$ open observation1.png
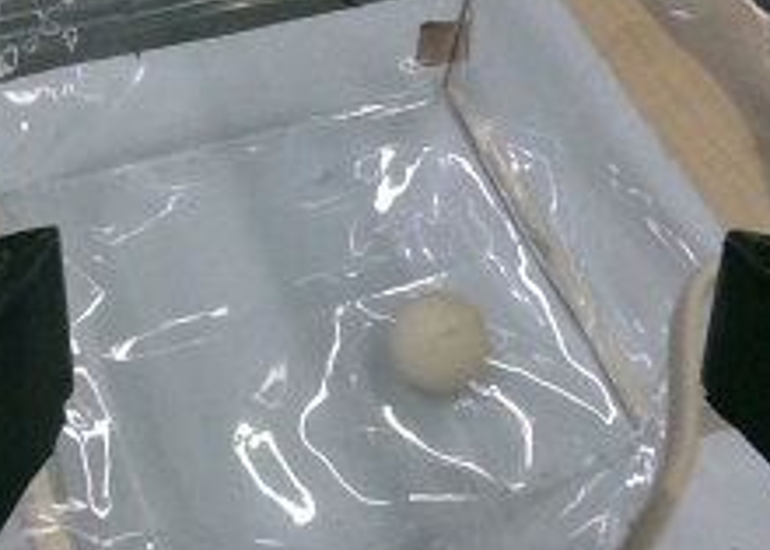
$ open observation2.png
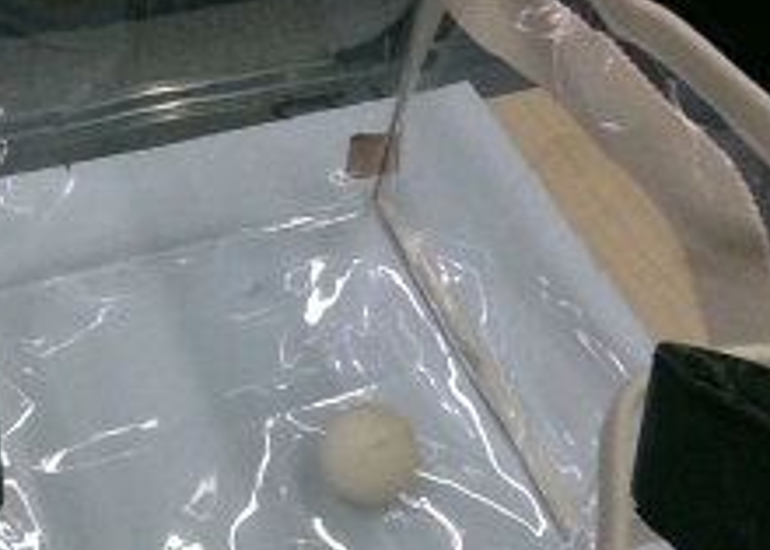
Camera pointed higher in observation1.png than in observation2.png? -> no
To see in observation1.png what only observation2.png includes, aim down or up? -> up
